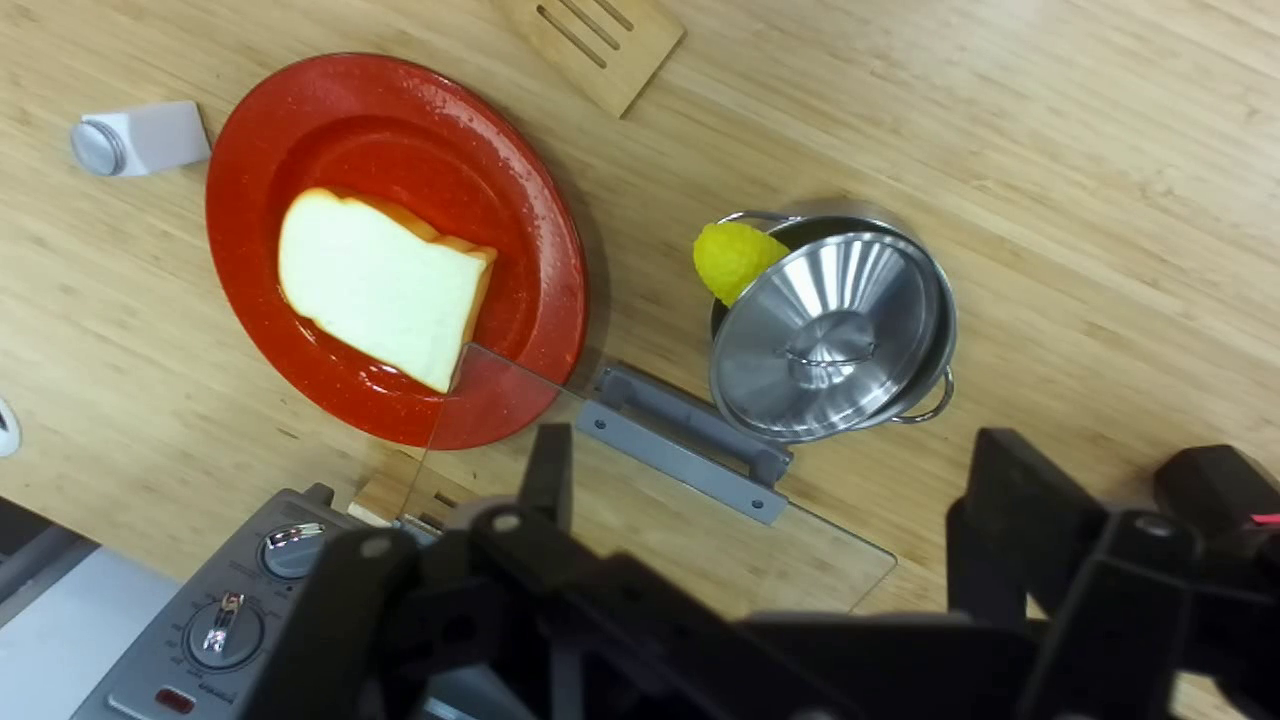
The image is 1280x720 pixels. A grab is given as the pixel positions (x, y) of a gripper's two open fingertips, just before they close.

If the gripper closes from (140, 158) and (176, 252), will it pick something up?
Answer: No

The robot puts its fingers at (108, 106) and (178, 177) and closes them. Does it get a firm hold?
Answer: Yes

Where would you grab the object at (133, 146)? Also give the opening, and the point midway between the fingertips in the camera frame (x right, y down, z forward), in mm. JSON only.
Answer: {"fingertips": [[124, 85], [162, 187]], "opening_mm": 61, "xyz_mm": [-300, -136, 445]}

